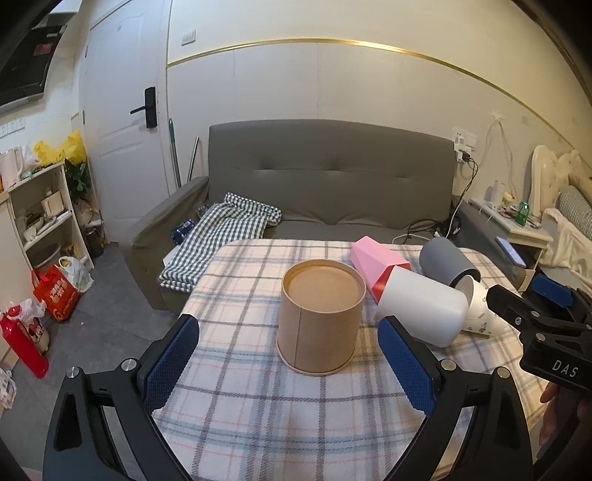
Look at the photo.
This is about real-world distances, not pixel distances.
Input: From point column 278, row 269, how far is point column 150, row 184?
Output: 1258 millimetres
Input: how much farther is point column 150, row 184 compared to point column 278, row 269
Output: 828 millimetres
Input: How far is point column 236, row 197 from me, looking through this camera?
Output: 971 millimetres
